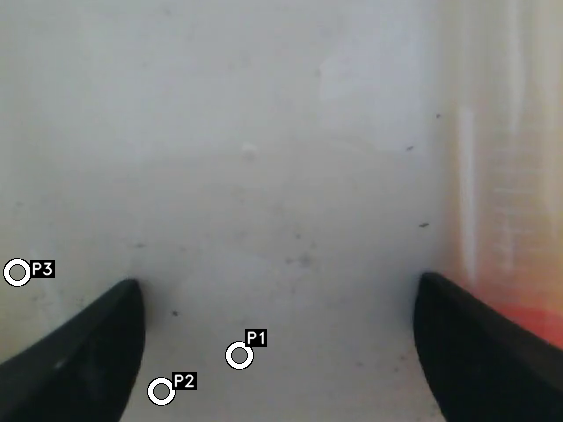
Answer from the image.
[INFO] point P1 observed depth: 0.131m
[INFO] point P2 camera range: 0.136m
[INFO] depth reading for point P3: 0.123m
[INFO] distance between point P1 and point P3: 0.068m
